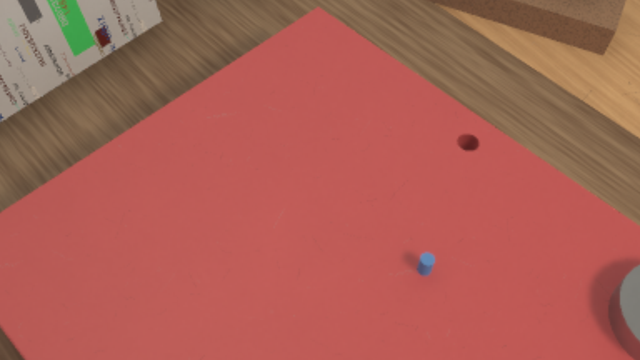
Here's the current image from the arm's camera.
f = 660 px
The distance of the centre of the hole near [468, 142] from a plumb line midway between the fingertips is 0.12m.
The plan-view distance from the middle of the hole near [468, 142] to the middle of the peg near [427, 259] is 0.05m.
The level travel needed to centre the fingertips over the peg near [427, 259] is 0.07m.
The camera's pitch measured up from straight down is 35 deg.
